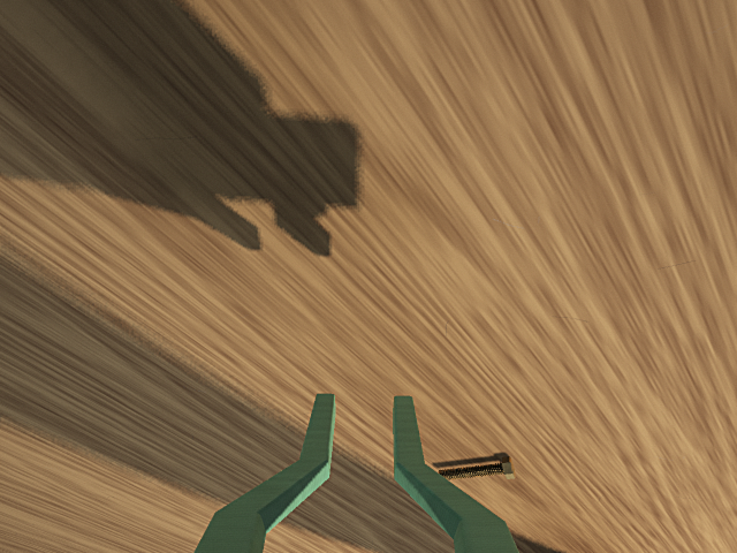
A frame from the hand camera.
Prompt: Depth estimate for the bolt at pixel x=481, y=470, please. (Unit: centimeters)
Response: The depth is 22.4 centimeters.

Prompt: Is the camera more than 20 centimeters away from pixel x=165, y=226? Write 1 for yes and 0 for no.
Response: 0

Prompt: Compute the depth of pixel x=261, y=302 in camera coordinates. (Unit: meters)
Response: Looks like 0.167 meters.

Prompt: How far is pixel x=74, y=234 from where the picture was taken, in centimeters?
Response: I'd say 15.3 centimeters.

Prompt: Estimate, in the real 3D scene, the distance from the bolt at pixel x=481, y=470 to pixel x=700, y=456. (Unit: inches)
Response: It's about 4.2 inches.

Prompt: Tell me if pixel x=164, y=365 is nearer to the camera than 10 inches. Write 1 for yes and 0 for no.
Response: 1

